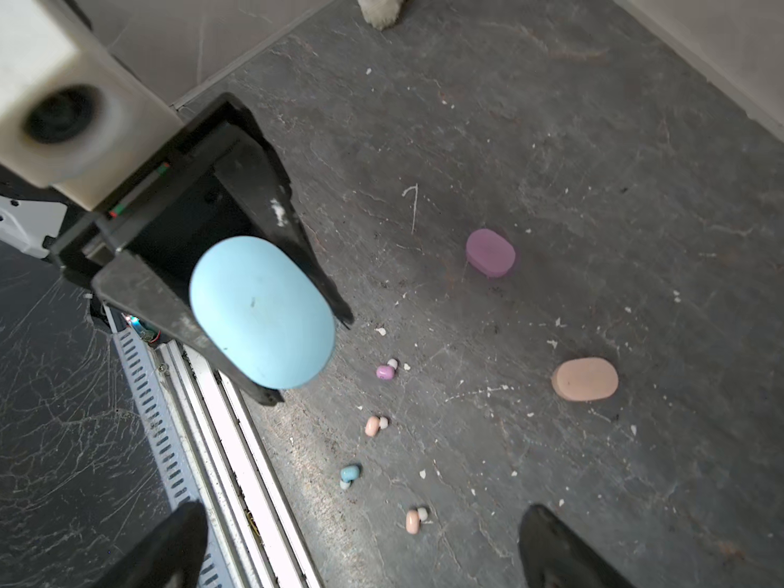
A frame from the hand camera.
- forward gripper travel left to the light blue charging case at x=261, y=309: 54 millimetres
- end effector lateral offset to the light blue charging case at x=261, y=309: left 40 millimetres
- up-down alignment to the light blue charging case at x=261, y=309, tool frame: up 33 millimetres
